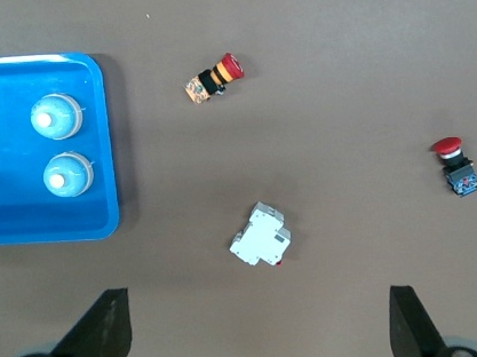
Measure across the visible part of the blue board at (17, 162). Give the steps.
Actual size ≈ 25.8 cm
Opposite edges: (12, 57), (21, 242)
Size in the image = sqrt((21 - 12)^2 + (242 - 57)^2) = 185 px
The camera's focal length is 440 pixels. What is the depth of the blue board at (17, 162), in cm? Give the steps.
Distance from the camera = focal length * actual size / size in the image = 440 * 25.8 / 185 = 61.4 cm
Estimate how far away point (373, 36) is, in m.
0.609
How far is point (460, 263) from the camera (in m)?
0.659
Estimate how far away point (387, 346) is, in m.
0.683
